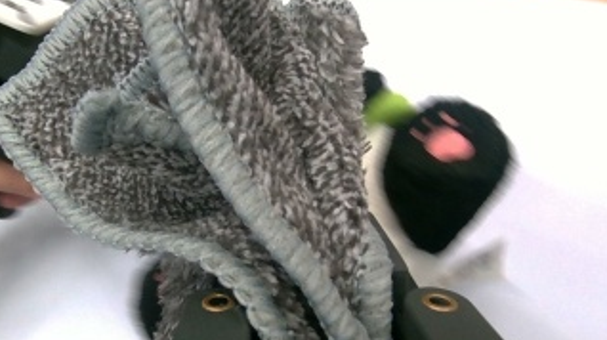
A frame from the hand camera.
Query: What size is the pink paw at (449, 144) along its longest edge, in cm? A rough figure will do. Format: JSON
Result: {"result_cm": 2}
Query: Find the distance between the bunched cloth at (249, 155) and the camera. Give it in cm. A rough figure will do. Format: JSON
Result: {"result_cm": 8}
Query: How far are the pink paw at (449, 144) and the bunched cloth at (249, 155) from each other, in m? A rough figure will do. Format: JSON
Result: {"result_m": 0.12}
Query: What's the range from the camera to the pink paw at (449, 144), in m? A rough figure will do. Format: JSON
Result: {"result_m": 0.16}
